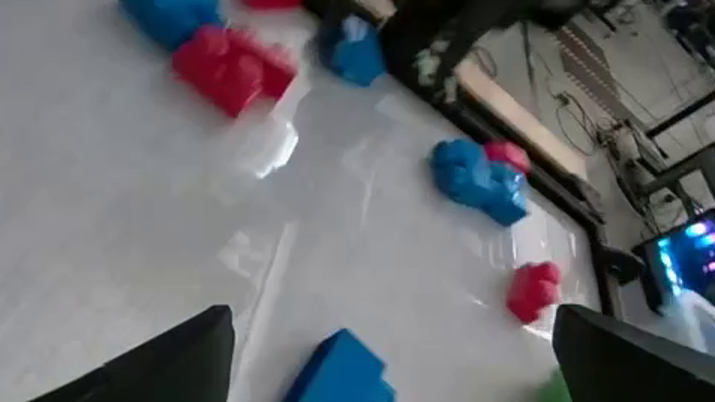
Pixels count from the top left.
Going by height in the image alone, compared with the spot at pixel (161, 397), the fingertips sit higher.
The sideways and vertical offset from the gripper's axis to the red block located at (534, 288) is 17 cm to the right and 14 cm down.
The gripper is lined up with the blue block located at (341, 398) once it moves 1 cm to the left and 12 cm down.
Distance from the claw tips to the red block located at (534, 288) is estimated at 40 cm.
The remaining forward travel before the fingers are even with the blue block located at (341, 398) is 14 cm.
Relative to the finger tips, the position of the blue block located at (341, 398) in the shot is lower.
